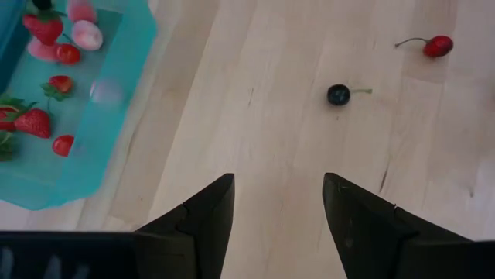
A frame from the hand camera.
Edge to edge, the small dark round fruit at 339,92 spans 2.4 cm.
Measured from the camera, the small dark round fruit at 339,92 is 27.5 cm away.
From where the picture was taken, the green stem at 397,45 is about 29.6 cm away.
